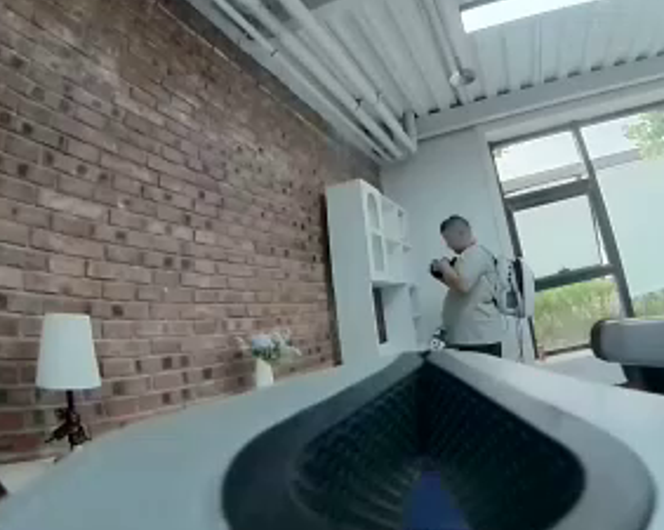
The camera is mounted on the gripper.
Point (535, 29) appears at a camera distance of 6 ft.
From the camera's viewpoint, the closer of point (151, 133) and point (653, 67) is point (151, 133).
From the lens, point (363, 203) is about 7 ft away.
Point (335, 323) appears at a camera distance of 7 ft.
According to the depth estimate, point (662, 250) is 8 ft from the camera.
